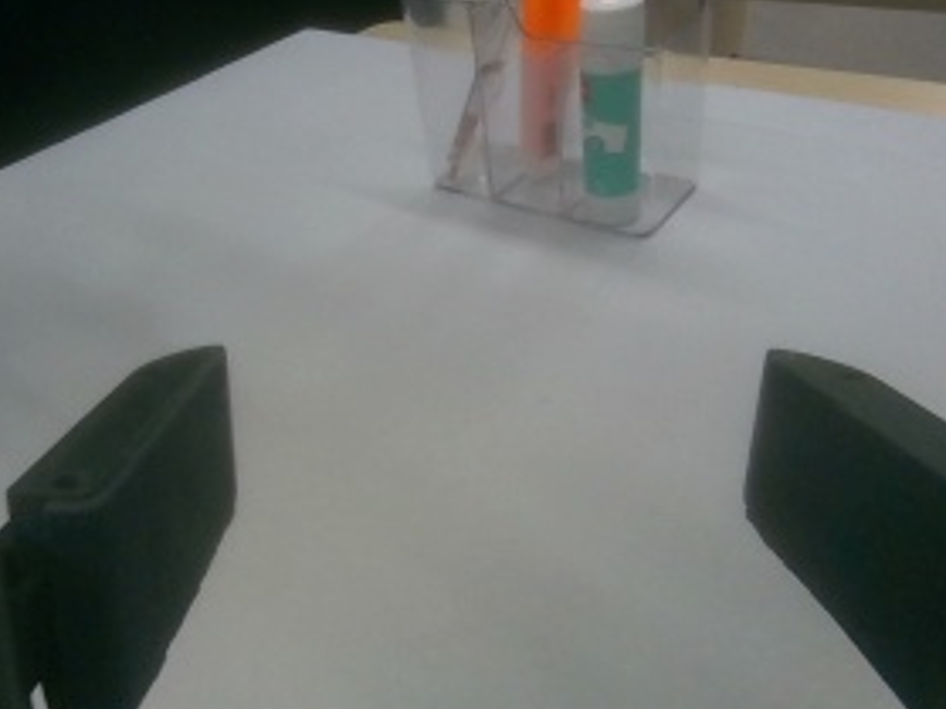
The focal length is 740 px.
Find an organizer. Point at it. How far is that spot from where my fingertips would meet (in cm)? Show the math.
Where the fingertips would meet: at (480, 382), depth: about 11.2 cm
Organizer: at (479, 59), depth: about 33.1 cm
Forward = object depth - fingertip depth = 33.1 - 11.2 = 21.9 cm
Right of the fingertips: about 1.7 cm
Down from the fingertips: about -13.2 cm
Straight-line distance = sqrt(forward^2 + right^2 + down^2) = sqrt(21.9^2 + 1.7^2 + (-13.2)^2) = 25.6 cm
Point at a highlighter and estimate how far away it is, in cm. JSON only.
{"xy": [547, 93], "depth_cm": 31.8}
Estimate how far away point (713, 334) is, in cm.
27.8
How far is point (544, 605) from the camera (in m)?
0.20
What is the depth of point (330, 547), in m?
0.23
